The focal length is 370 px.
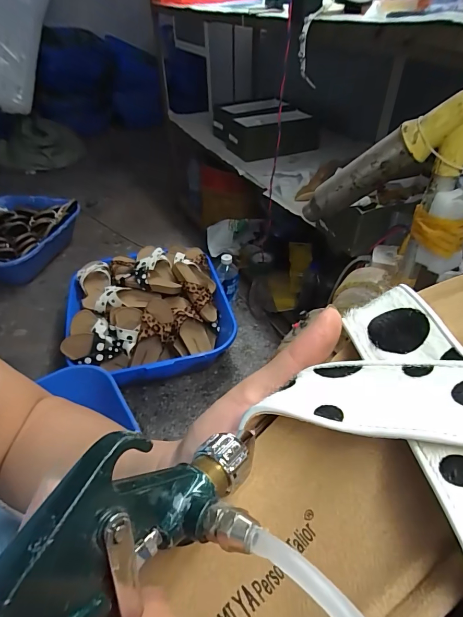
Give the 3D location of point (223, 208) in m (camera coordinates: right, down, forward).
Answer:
(-0.036, -0.466, 1.752)

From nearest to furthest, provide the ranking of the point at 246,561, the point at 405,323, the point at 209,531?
1. the point at 209,531
2. the point at 246,561
3. the point at 405,323

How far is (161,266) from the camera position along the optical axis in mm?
1294

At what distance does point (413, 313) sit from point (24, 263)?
1.731 metres

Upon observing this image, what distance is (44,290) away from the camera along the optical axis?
1.577m

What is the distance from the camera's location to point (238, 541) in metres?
0.100

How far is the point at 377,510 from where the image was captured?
4.75 inches

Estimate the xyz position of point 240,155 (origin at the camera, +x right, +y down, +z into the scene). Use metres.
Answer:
(0.036, -0.543, 1.336)

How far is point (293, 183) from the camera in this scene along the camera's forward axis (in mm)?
1098

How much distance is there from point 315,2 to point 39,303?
4.386 ft

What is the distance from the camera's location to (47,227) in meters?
1.642

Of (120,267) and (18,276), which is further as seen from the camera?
(18,276)

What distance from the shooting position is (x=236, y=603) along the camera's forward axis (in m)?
0.124

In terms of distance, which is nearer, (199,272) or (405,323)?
(405,323)

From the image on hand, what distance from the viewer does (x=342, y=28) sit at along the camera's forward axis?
748mm

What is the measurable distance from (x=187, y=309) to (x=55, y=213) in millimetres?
987

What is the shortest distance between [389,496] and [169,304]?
42.88 inches

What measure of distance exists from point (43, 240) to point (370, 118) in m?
1.359

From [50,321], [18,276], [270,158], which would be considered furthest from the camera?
[18,276]

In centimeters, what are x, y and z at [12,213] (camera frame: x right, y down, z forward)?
(-101.2, -43.6, 173.3)

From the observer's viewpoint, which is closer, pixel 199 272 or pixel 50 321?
pixel 199 272

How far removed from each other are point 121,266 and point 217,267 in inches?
13.67

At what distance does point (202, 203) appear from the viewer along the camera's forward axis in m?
1.900
